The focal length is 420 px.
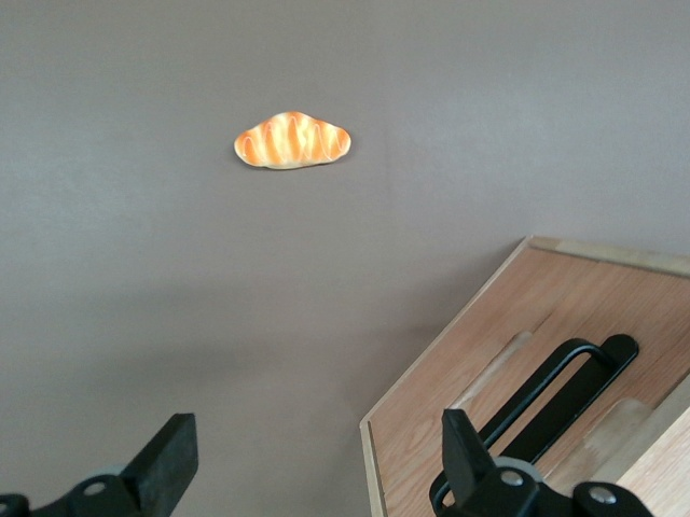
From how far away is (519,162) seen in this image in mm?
525

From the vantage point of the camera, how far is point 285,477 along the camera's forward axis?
566 millimetres

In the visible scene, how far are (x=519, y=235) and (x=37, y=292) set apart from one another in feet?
2.004

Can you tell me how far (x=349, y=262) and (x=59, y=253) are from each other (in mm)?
357

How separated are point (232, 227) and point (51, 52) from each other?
28.3 centimetres

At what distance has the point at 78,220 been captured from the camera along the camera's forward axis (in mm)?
506

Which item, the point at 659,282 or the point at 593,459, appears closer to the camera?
the point at 593,459

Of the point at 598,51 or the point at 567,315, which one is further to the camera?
the point at 598,51

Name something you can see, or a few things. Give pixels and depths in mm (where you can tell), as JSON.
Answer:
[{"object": "orange toy croissant", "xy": [292, 141], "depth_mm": 474}, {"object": "black wire handle", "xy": [530, 392]}]

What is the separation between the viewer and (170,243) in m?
0.515

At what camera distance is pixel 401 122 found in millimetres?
510

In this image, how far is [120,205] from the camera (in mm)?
506

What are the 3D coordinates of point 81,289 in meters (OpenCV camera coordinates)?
(-0.333, 0.030, 0.518)

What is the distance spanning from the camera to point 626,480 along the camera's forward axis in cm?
23.4

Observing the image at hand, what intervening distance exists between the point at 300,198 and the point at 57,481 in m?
0.493

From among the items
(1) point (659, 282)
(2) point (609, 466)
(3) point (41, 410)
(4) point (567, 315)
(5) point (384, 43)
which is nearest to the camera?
(2) point (609, 466)

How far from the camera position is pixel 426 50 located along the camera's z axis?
0.501 m

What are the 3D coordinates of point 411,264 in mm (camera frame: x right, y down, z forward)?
(80, 0, 535)
